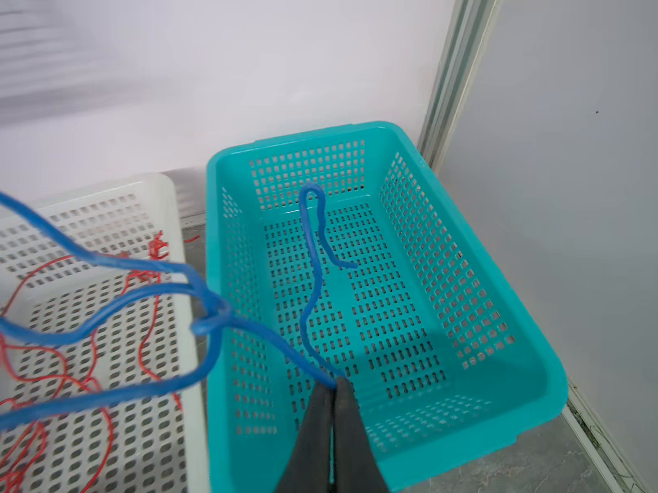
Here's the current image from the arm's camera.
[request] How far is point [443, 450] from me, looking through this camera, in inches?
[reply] Maybe 7.3 in.
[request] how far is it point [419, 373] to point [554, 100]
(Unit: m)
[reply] Close to 0.301 m.
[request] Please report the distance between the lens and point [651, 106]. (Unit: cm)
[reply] 21.2 cm from the camera.
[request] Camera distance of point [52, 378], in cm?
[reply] 30.4 cm or so.
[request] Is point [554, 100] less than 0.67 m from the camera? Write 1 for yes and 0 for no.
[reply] 1
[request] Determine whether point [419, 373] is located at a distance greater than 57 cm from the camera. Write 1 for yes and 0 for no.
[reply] 0
